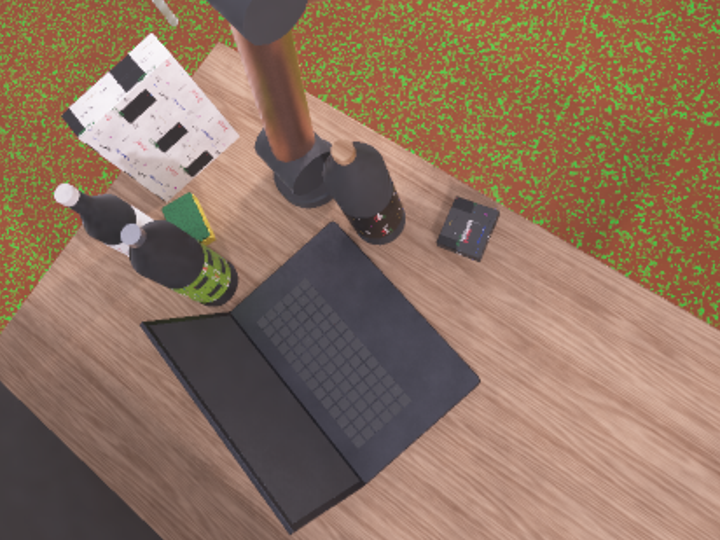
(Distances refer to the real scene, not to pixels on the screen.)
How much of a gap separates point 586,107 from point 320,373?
1.17 m

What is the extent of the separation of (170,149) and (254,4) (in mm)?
496

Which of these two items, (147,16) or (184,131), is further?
(147,16)

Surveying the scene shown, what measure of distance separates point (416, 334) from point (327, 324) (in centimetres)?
14.5

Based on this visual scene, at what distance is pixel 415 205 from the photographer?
121.2 centimetres

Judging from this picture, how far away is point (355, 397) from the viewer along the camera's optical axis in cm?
114.4

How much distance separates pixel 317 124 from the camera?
4.193 feet

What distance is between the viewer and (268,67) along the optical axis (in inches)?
34.45

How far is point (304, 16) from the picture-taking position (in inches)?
84.83

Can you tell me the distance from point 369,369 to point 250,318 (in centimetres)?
21.8

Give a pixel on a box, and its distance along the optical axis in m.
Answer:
[467, 228], 1.158 m

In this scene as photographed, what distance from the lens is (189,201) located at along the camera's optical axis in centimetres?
125.2

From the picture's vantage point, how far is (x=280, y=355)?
1182 millimetres

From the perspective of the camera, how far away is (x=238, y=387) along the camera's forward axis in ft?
3.50

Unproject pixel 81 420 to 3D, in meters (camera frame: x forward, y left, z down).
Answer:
(1.231, 0.487, 0.264)

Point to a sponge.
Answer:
(189,217)

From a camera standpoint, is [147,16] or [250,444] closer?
[250,444]

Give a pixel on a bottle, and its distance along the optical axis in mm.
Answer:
[364, 191], 973 mm

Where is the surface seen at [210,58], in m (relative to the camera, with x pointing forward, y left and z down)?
(1.352, 0.288, -0.408)

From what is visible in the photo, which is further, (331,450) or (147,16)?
(147,16)
